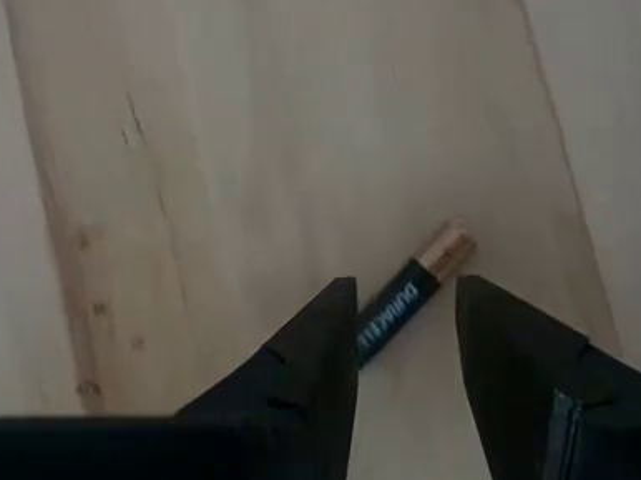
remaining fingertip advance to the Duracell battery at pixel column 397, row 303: 1.9 cm.
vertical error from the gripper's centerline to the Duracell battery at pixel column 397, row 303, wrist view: 1.1 cm down.
